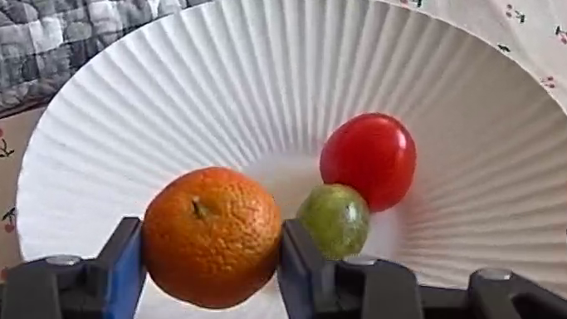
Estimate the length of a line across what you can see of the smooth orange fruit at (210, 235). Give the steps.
True size ≈ 3.4 cm
Opposite edges: (201, 307), (219, 167)
Size in the image = √((219 − 201)² + (307 − 167)²) = 141 px
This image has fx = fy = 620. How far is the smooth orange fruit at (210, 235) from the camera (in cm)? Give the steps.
Depth = focal length × true size ÷ size in the image = 620 × 3.4 ÷ 141 = 15.0 cm
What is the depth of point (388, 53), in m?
0.276
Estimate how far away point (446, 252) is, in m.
0.215
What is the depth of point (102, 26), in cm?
30.7
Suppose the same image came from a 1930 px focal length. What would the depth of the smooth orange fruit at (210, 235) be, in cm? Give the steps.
Depth = focal length × true size ÷ size in the image = 1930 × 3.4 ÷ 141 = 46.5 cm
